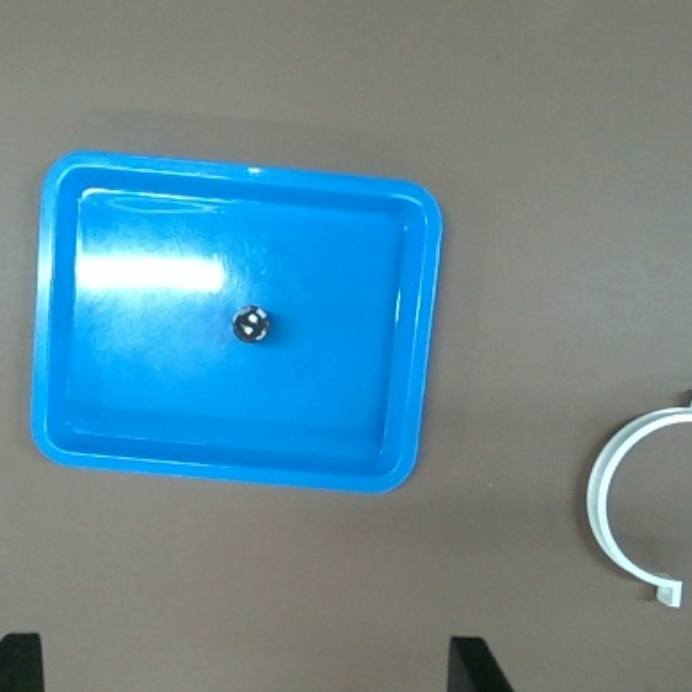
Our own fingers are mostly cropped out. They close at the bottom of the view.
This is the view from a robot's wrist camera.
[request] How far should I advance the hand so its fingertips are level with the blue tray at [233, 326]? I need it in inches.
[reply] Approximately 16.3 inches.
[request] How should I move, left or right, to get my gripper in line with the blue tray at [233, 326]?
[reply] Left, as far as I can tell.
